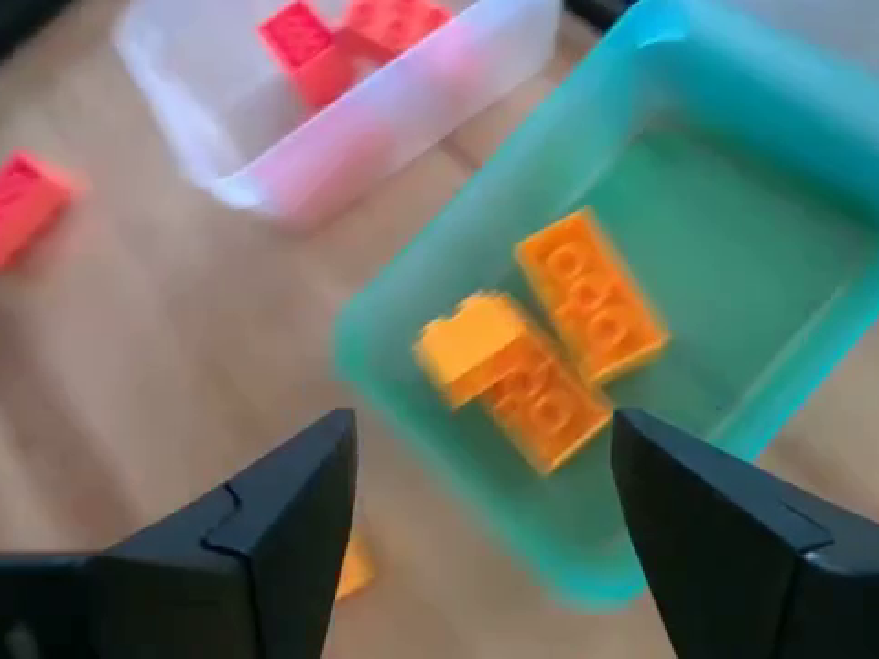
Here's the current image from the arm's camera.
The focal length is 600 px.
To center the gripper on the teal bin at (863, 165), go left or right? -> Right
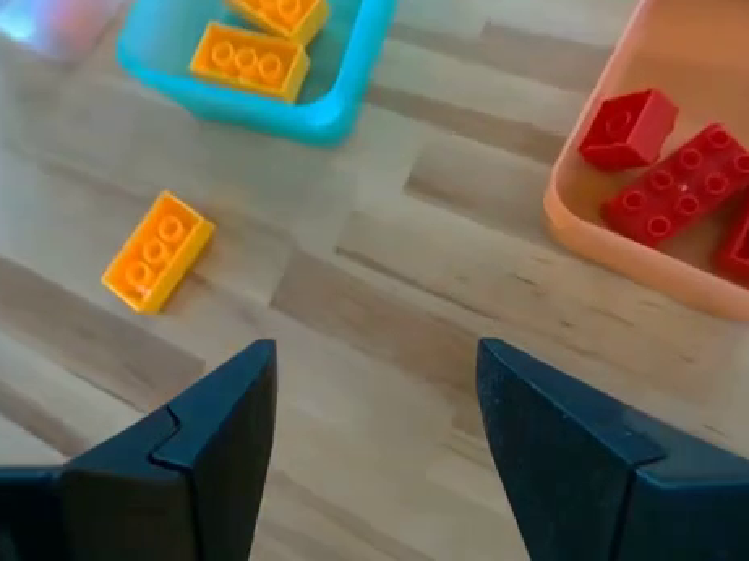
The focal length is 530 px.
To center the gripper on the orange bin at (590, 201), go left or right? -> Right
